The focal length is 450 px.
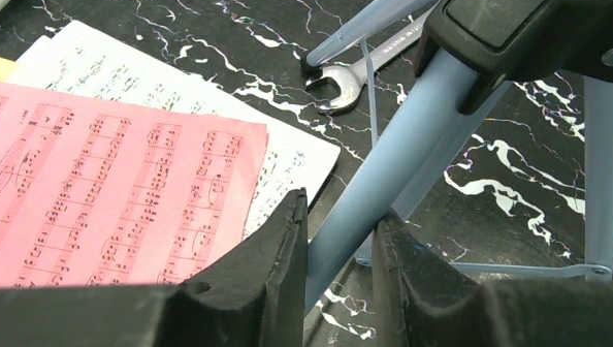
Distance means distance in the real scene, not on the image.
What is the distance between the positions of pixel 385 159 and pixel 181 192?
0.270m

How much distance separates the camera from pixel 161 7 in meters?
0.452

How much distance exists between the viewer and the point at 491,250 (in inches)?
13.30

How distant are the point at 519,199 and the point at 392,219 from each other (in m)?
0.279

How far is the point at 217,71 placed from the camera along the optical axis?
417mm

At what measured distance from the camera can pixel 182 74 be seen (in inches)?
16.14

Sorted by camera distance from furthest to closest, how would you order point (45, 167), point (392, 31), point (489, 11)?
point (392, 31) → point (45, 167) → point (489, 11)

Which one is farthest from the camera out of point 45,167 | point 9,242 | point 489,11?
point 45,167

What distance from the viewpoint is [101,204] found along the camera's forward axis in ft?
1.186

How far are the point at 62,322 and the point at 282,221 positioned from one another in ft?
0.283

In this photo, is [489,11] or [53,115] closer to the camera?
[489,11]

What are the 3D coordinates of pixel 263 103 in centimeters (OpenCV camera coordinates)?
(-3.7, -6.2, 40.1)

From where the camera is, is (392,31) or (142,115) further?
(392,31)

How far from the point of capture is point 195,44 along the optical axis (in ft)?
1.413

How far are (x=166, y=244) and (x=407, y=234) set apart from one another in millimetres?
273

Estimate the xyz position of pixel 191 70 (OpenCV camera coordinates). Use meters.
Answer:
(-0.105, -0.095, 0.418)

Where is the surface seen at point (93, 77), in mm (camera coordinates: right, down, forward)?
(-189, -86, 412)

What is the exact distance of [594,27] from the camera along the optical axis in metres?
0.106

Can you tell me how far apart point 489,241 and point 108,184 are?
30.4cm

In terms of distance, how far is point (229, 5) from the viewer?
45.2 centimetres

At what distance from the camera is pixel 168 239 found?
1.140 feet
